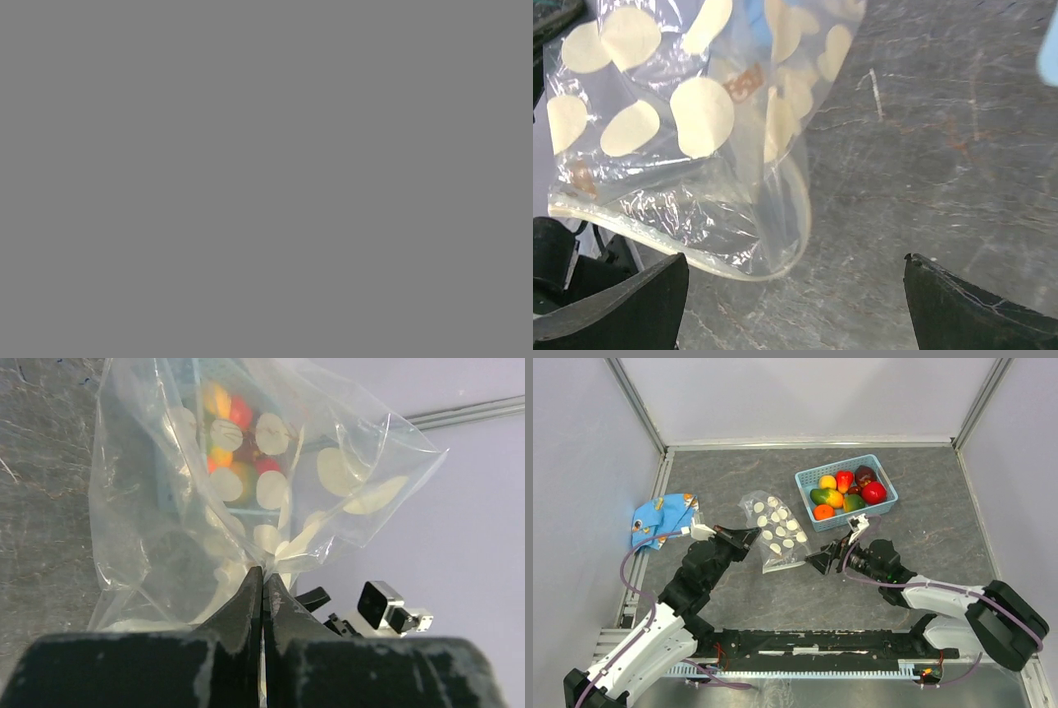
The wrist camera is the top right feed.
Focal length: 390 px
The approach-axis offset between the TCP and the bag seen at x=671, y=126 is 4.1 cm.
With the gripper as reference, the bag seen at x=671, y=126 sits to the left.
